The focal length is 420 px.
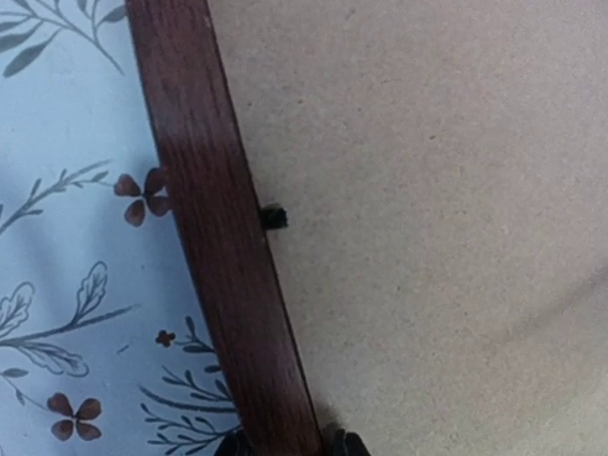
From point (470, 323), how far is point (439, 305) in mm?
13

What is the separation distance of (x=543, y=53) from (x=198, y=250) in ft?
0.399

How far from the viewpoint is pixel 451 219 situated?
4.09 inches

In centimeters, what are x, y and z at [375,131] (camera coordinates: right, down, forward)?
(1.7, -2.3, 9.6)

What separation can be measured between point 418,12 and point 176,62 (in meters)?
0.065

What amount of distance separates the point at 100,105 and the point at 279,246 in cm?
5.0

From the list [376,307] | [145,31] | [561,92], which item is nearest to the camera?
[145,31]

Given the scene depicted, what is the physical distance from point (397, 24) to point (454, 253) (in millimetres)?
61

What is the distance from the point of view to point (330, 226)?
9.3 centimetres

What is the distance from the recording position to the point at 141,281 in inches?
3.38

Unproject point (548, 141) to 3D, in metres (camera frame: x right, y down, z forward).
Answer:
(0.077, -0.027, 0.116)

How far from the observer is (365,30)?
9.5 cm

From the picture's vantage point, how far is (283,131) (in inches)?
3.51

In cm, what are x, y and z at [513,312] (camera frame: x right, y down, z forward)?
(6.2, 2.5, 11.3)

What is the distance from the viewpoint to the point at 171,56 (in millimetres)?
75

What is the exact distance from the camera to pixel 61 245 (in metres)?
0.080

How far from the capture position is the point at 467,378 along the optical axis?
10.9 centimetres

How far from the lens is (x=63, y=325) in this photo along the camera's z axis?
0.080 m

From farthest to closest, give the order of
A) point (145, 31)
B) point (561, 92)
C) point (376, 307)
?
point (561, 92), point (376, 307), point (145, 31)

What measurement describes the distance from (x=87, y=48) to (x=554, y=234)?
0.455 feet

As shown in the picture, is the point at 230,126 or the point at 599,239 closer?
the point at 230,126

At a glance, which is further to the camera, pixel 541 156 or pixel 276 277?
pixel 541 156

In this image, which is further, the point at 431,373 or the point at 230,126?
the point at 431,373
